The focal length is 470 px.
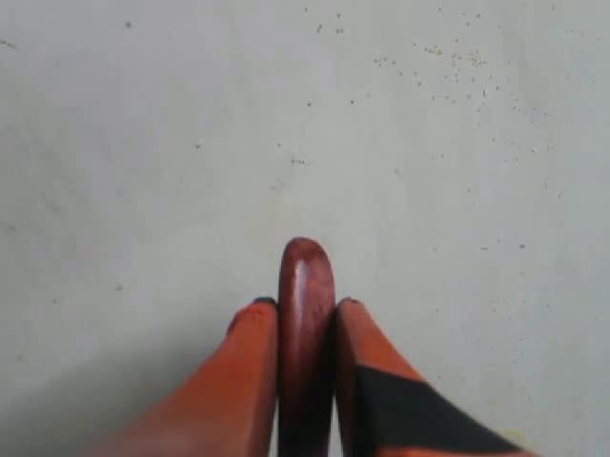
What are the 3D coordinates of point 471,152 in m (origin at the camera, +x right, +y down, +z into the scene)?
(0.098, -0.032, 0.275)

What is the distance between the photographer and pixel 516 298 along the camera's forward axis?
1.050 feet

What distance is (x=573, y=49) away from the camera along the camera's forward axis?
34.2cm

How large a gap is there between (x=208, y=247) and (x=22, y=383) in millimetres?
70

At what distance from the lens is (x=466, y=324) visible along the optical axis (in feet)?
0.939

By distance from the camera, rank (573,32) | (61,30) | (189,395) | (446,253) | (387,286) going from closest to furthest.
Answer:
(189,395), (61,30), (387,286), (446,253), (573,32)

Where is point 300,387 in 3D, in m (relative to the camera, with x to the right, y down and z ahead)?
(-0.001, 0.041, 0.107)

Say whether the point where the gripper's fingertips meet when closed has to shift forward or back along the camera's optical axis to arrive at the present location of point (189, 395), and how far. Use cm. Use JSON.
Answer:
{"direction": "back", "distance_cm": 4.6}

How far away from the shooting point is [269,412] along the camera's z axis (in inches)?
3.72

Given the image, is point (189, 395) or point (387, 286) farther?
point (387, 286)

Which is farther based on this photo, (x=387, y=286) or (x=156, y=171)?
(x=387, y=286)

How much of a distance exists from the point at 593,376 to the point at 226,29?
424 millimetres

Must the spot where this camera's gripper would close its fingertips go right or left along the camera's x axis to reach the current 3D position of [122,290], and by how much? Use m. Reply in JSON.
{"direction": "left", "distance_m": 0.062}

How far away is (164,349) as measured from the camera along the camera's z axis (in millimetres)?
169

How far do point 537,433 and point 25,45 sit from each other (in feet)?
1.309

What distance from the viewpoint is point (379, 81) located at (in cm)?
22.5

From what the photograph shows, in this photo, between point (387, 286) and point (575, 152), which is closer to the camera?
point (387, 286)

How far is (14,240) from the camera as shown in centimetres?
13.9

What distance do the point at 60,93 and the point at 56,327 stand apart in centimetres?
7.2

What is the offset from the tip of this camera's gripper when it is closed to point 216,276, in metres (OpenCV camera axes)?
(-0.035, -0.005, 0.060)

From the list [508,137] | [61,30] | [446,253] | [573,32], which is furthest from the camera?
[573,32]

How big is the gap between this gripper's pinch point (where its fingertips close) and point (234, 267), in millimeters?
71

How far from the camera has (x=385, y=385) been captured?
78 millimetres

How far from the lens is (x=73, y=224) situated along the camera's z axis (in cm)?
14.8

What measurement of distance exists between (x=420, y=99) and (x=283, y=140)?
0.090 m

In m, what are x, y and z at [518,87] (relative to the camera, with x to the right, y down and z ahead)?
(0.137, -0.077, 0.301)

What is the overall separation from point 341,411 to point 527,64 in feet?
0.924
